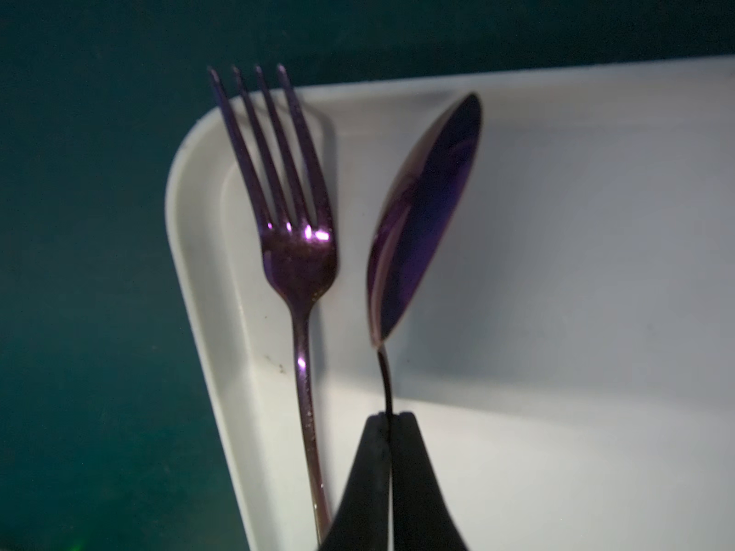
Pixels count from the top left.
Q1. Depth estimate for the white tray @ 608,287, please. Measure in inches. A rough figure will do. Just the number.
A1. 3

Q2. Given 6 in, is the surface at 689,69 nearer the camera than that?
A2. yes

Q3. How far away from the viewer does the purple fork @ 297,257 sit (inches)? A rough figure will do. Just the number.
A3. 4

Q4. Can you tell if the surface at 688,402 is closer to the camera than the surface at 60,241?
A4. yes

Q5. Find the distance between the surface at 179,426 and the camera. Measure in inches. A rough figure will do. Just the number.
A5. 5

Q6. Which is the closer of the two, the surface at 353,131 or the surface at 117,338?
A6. surface at 353,131

